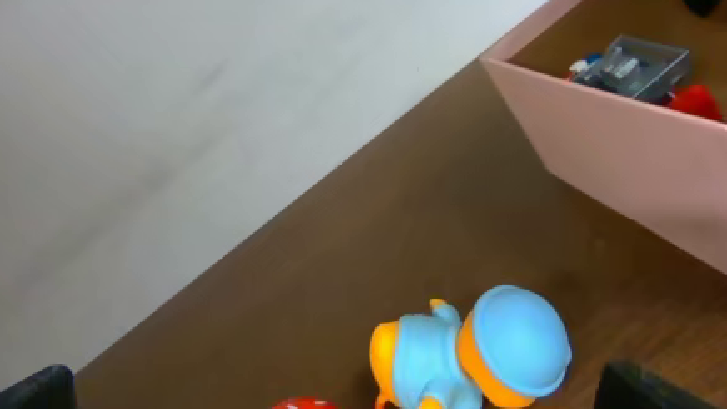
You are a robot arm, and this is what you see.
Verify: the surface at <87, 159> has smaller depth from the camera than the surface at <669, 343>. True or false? False.
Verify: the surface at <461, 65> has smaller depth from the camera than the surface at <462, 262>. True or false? False.
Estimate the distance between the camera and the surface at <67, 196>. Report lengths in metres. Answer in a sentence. The depth is 0.591 m.
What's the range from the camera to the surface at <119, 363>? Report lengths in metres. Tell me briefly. About 0.624 m.
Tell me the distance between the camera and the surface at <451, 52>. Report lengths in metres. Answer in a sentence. It's 0.611 m away.
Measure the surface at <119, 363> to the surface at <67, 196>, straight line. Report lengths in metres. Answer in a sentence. I get 0.203 m.
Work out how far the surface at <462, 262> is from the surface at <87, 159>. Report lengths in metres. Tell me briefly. Around 0.429 m, point to point.
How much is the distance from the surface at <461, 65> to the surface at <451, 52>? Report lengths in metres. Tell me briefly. Around 0.020 m.
